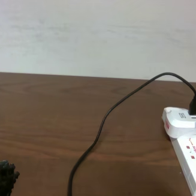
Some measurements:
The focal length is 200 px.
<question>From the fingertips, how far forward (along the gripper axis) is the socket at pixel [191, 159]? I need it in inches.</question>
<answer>6.6 in.</answer>
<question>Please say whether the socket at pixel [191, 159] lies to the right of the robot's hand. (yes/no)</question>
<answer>Yes.</answer>
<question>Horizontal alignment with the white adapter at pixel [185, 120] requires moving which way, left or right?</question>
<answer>Right.</answer>
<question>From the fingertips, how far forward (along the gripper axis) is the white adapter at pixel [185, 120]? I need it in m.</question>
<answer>0.224 m.</answer>
